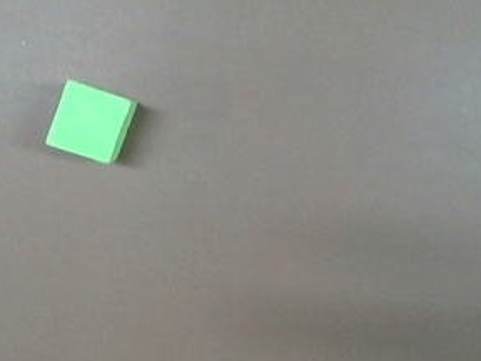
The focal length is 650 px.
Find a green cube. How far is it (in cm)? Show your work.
Position in the image: (92, 117)
Edges: (57, 111), (125, 134)
Apparent size = √((125 - 57)² + (134 - 111)²) = 72 px
Physical size ≈ 6.3 cm
Distance = focal length · physical size / apparent size = 650 · 6.3 / 72 = 56.9 cm
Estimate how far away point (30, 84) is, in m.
0.625
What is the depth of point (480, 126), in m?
0.603
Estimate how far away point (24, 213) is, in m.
0.639
